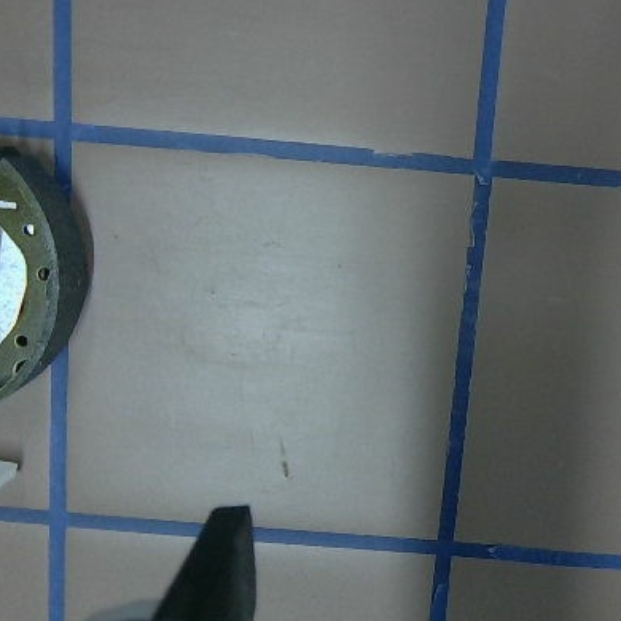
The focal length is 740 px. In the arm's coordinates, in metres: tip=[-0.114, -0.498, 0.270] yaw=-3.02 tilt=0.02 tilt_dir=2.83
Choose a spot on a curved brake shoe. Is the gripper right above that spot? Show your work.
Curved brake shoe: at (32, 215)
Spot straight below the gripper: (433, 295)
Gap right in the picture ≈ -0.215 m
Gap up in the picture ≈ 0.054 m
Picture right, in the arm's axes = (cos(yaw), sin(yaw)) = (cos(-3.02), sin(-3.02)) = (-0.993, -0.121)
Picture up, in the arm's axes = (-sin(yaw), cos(yaw)) = (0.121, -0.993)
Move = gap right × picture right + gap up × picture up = -0.215 × (-0.993, -0.121) + 0.054 × (0.121, -0.993) = (0.220, -0.028) m
New position = tip + move = (-0.114, -0.498) + (0.220, -0.028) = (0.106, -0.526) m
Distance to move = √(0.220² + (-0.028)²) = 0.222 m
Lined up (within 0.02 m)? 0.222 ≥ 0.02, so no
